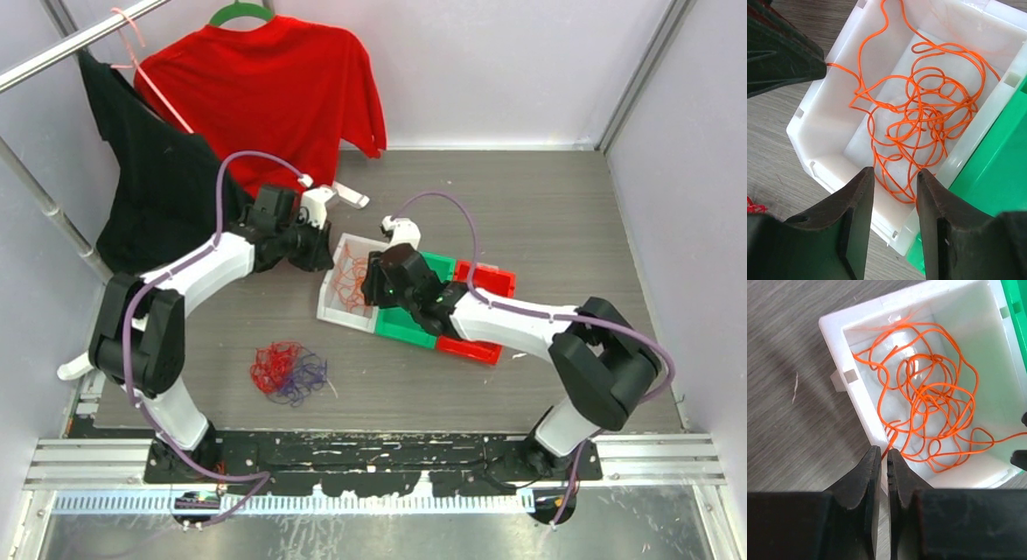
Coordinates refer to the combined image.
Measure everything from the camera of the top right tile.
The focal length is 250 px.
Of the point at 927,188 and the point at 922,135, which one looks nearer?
the point at 927,188

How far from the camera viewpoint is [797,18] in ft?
0.97

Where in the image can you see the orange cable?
(911, 122)

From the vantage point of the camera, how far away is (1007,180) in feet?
0.66

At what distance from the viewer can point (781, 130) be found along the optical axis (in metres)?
0.29

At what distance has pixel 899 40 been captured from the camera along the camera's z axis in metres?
0.22

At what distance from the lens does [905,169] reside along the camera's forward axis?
0.23m

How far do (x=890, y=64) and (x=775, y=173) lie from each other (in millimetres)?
181

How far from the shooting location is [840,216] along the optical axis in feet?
0.25

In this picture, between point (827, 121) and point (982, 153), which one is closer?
point (982, 153)

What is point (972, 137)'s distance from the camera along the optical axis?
0.461 ft

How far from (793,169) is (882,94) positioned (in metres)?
0.13

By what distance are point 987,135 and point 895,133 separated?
0.359ft

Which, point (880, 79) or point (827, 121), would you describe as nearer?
point (827, 121)

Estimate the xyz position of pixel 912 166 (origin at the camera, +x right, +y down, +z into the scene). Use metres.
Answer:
(0.023, 0.024, 0.228)

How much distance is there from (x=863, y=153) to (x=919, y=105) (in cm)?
7.4

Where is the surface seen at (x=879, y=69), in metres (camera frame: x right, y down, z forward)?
(-0.006, -0.062, 0.222)

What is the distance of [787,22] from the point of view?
155 millimetres
